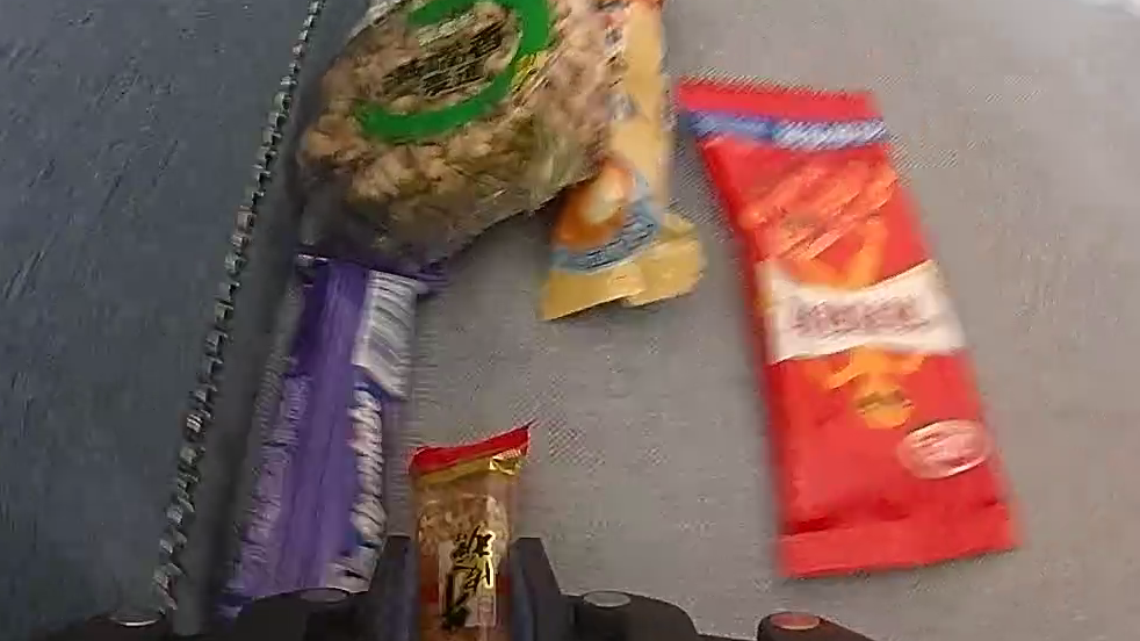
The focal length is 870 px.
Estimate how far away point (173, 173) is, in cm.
14.5
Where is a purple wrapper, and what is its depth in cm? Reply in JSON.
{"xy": [316, 504], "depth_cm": 16.9}
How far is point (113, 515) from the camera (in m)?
0.13
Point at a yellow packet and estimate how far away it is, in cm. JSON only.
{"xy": [619, 247], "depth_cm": 20.2}
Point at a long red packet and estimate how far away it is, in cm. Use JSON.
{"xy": [884, 452], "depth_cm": 18.2}
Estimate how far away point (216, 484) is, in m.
0.17
